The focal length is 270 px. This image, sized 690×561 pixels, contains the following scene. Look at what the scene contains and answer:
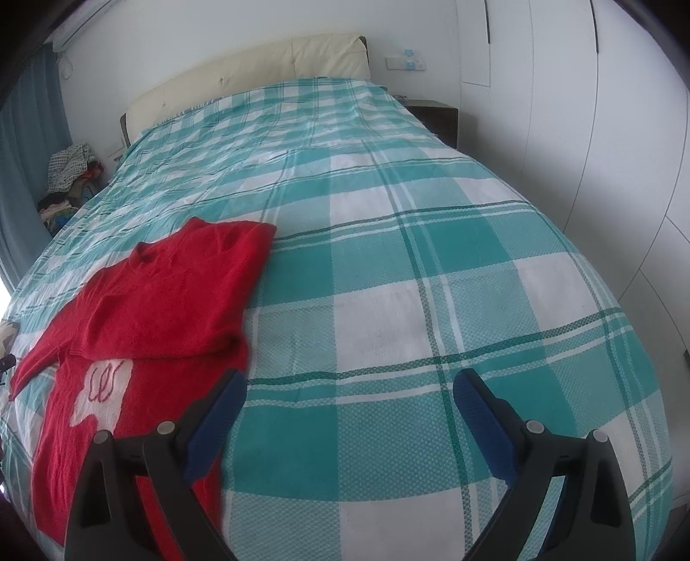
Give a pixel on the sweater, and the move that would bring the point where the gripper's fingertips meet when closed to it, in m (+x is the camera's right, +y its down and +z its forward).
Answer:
[164, 302], offset (-0.206, -0.031, 0.115)

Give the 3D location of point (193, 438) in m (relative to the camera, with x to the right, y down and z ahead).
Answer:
(-0.047, 0.042, 0.062)

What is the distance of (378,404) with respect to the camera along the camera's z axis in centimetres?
17.2

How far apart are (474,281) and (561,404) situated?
130 mm

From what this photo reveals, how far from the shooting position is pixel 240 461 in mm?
145

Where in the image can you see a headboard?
(259,74)

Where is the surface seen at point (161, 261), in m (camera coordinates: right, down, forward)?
(-0.262, -0.050, 0.303)

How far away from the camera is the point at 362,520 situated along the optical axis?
0.12 m

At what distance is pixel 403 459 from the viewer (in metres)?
0.14

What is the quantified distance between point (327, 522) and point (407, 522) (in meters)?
0.05

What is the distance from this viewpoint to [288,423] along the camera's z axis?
0.17m

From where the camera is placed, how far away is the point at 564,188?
2.399 feet

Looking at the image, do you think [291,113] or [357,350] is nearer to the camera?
[357,350]

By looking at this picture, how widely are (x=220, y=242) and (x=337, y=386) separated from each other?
0.22 m

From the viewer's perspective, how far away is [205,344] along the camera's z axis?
204 millimetres

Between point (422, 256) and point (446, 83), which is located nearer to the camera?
point (422, 256)

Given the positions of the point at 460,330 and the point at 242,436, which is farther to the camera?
the point at 460,330

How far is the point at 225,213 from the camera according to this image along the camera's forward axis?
0.37 m

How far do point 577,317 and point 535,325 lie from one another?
0.05 meters
